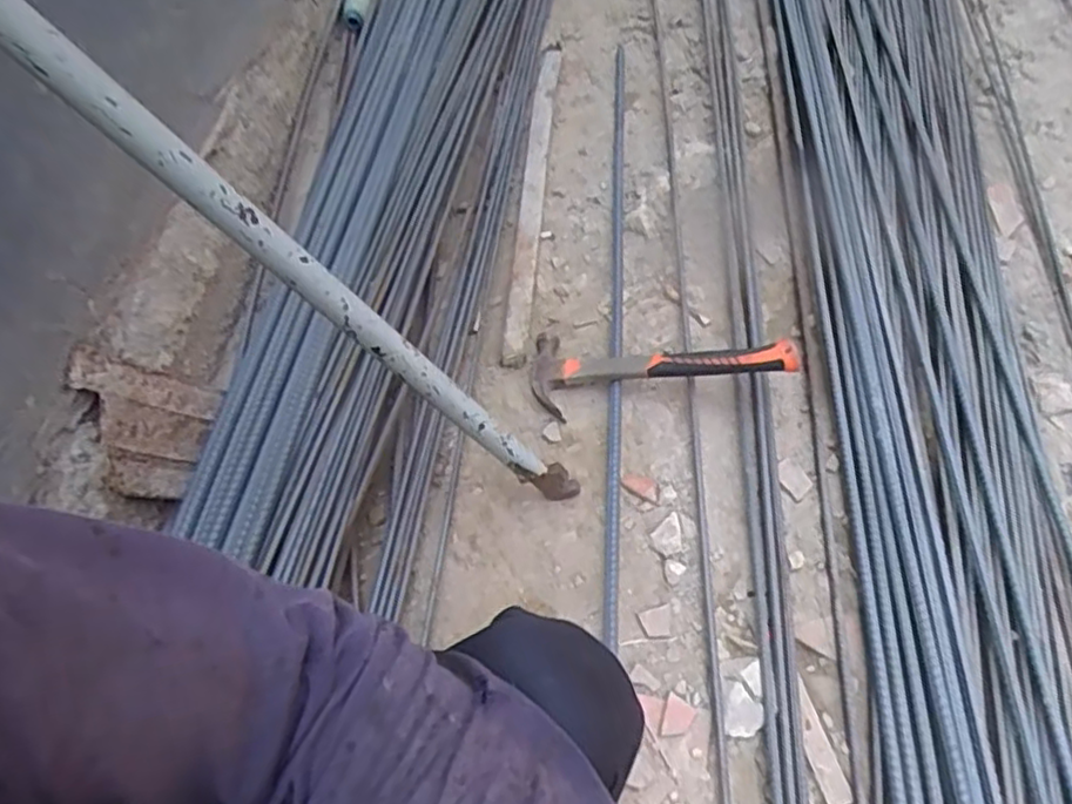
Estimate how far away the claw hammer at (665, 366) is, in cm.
91.5
